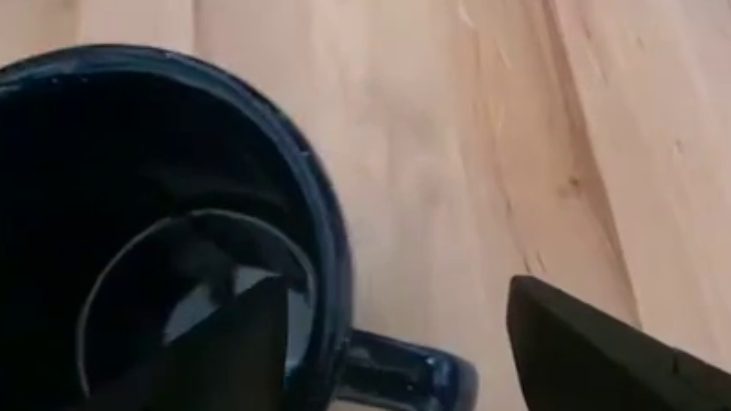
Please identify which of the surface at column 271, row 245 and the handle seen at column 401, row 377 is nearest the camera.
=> handle seen at column 401, row 377
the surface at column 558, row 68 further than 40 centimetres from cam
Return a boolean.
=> false
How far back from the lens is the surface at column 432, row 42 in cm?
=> 22
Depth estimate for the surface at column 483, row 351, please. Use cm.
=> 19
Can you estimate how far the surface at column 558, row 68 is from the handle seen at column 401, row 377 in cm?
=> 14
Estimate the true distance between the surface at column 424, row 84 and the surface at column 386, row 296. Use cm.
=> 8
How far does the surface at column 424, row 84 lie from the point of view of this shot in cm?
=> 21
